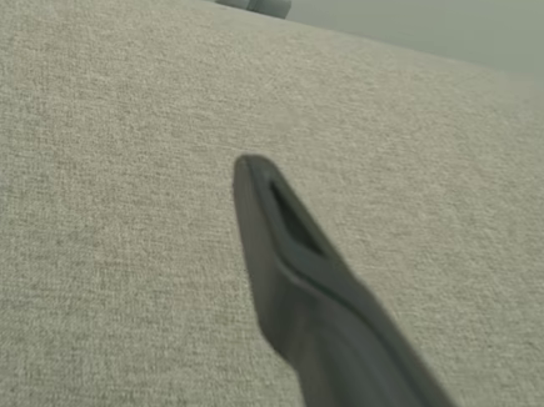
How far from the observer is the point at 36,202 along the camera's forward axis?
0.19m

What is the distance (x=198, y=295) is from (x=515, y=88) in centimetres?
30.8

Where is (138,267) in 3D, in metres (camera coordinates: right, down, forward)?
(-0.041, 0.021, 0.191)

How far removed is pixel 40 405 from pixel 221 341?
58 millimetres

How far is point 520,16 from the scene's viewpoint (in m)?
0.83

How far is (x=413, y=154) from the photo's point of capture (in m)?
0.31

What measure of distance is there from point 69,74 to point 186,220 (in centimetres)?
8.4

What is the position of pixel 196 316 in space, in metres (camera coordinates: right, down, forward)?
(-0.023, 0.034, 0.191)

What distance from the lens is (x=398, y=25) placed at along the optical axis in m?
0.80

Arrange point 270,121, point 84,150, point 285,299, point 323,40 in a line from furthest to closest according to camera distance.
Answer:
point 323,40
point 270,121
point 84,150
point 285,299

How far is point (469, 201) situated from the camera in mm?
305

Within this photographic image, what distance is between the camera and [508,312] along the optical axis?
26.1cm

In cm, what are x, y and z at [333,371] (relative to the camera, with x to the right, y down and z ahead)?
(0.7, 2.0, 8.2)

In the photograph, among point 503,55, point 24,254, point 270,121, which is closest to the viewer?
point 24,254

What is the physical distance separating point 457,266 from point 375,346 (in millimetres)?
192

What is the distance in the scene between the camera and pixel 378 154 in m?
0.30

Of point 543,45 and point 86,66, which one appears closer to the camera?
point 86,66

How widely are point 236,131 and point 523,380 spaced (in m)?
0.13

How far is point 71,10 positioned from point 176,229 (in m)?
0.14

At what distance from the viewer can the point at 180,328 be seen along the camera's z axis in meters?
0.18

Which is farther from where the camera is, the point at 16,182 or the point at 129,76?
the point at 129,76

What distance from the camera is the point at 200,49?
11.92 inches

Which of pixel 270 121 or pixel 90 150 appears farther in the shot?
pixel 270 121
